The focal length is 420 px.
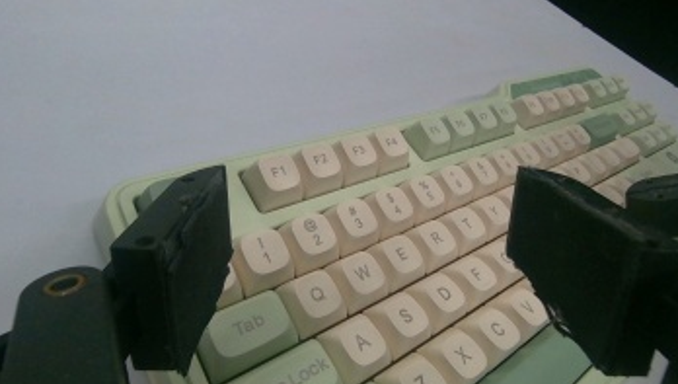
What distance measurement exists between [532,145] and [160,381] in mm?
203

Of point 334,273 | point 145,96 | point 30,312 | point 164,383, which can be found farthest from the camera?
point 145,96

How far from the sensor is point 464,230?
0.559ft

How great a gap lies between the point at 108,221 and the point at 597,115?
0.281 metres

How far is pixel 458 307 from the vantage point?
0.479 ft

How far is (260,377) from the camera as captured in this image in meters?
0.111

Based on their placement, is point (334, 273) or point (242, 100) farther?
point (242, 100)

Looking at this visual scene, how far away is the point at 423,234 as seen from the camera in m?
0.162

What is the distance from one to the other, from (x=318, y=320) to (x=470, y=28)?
36.3 centimetres

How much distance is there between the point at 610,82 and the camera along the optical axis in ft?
1.007

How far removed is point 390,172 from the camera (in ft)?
0.605

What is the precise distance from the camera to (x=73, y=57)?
216 millimetres

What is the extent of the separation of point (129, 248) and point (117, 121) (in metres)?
0.155

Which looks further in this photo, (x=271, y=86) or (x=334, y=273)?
(x=271, y=86)

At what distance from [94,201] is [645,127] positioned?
1.106 ft

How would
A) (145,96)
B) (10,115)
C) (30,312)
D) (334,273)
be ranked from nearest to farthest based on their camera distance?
1. (30,312)
2. (334,273)
3. (10,115)
4. (145,96)

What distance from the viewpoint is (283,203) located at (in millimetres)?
153

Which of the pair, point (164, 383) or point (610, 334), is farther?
point (164, 383)

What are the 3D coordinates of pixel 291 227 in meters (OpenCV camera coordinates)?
(-0.016, 0.012, 0.140)

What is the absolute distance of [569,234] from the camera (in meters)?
0.081

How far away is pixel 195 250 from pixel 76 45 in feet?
0.675

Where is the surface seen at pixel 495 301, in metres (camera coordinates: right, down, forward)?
(0.058, 0.040, 0.158)

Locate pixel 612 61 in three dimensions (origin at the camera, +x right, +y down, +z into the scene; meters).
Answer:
(0.296, -0.141, 0.461)
